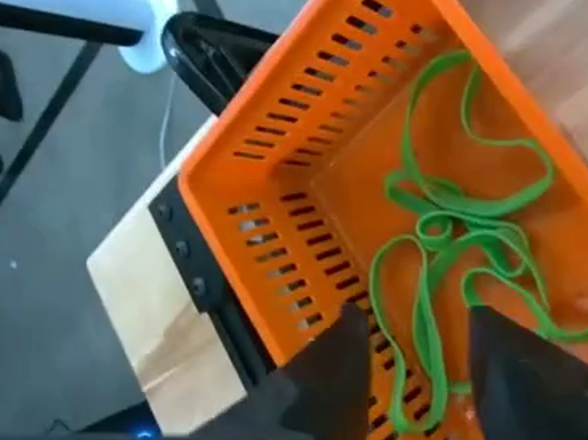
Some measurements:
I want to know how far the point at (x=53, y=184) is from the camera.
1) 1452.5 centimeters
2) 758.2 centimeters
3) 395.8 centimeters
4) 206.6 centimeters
4)
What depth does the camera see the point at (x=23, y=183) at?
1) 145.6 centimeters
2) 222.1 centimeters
2)
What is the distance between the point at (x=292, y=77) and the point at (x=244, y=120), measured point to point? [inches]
0.9 inches
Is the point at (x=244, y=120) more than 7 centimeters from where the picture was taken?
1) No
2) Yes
2)
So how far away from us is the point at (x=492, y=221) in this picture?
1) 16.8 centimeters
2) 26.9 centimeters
1)
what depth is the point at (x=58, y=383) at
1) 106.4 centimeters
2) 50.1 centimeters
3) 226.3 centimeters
3)
